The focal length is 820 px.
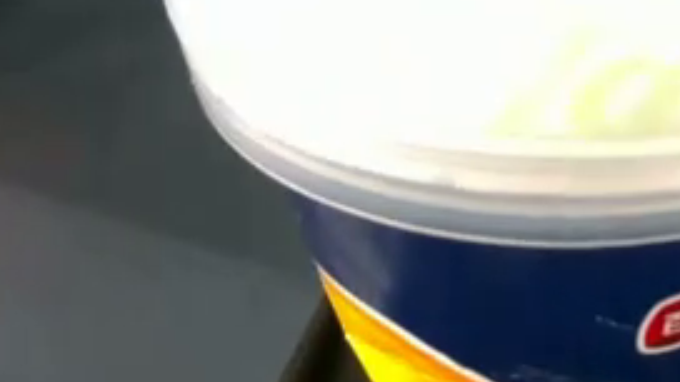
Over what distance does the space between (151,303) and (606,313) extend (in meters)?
0.29

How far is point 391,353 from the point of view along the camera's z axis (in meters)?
0.07

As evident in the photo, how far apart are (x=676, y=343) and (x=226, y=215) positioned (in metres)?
0.30

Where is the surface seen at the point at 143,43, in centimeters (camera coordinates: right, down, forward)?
(-9.4, -7.2, 44.0)

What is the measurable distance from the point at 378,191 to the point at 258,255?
0.28 m

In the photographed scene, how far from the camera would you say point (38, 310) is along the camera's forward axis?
33.3 centimetres

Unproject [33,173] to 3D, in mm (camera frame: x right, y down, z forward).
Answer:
(-129, -6, 386)

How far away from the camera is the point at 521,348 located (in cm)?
6.0

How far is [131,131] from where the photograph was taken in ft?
1.30

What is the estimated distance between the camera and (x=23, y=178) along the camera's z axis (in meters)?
0.39

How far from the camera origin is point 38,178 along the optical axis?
383mm

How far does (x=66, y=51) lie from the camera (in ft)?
1.46

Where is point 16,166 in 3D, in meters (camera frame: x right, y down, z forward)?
(-0.138, -0.009, 0.391)

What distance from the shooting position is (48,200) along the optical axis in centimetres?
37.3

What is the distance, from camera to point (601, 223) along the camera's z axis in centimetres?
5.1

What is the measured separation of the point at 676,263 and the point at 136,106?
37.5 cm

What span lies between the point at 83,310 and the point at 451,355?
28.8cm
